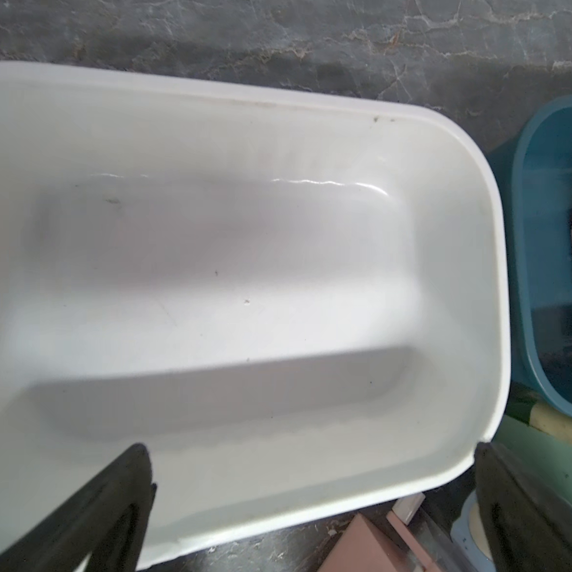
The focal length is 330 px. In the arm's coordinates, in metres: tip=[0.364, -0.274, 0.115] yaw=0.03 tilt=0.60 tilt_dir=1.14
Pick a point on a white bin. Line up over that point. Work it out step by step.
White bin: at (202, 269)
Spot straight below the gripper: (260, 383)
Gap right in the picture ~ -0.032 m
Gap up in the picture ~ 0.061 m
Picture right, in the arm's axes = (cos(yaw), sin(yaw)) = (cos(0.03), sin(0.03)) = (1.000, 0.030)
Picture up, in the arm's axes = (-sin(yaw), cos(yaw)) = (-0.030, 1.000)
Move = gap right * picture right + gap up * picture up = -0.032 * (1.000, 0.030) + 0.061 * (-0.030, 1.000) = (-0.034, 0.060) m
New position = tip + move = (0.364, -0.274) + (-0.034, 0.060) = (0.330, -0.214) m
Distance to move = sqrt((-0.034)**2 + 0.060**2) = 0.069 m
Lined up before the move (within 0.02 m)? 0.069 >= 0.02, so no
